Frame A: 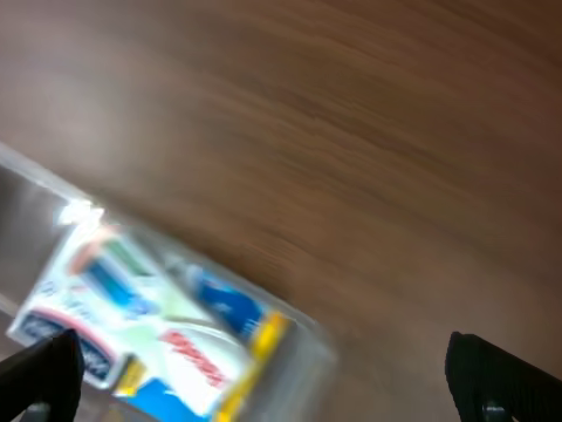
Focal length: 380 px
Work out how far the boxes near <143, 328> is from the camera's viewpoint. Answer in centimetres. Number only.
23.2
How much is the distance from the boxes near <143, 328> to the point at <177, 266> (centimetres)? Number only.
4.8
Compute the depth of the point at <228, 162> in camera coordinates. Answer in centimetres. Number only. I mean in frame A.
30.6
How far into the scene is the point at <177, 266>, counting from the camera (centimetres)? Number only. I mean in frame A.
26.4
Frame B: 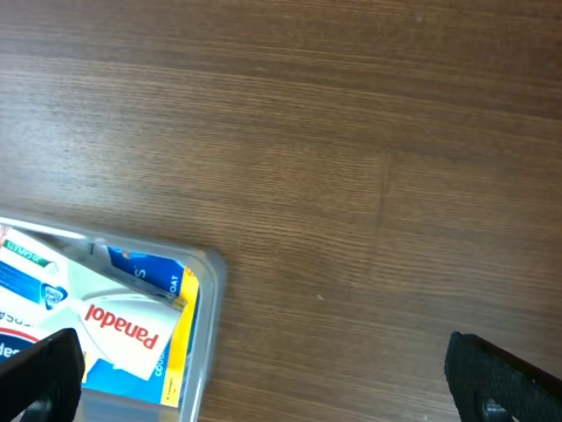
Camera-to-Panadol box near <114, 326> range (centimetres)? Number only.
23.5
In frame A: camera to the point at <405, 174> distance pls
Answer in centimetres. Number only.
30.3
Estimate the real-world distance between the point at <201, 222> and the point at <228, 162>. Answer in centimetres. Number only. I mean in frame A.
5.3
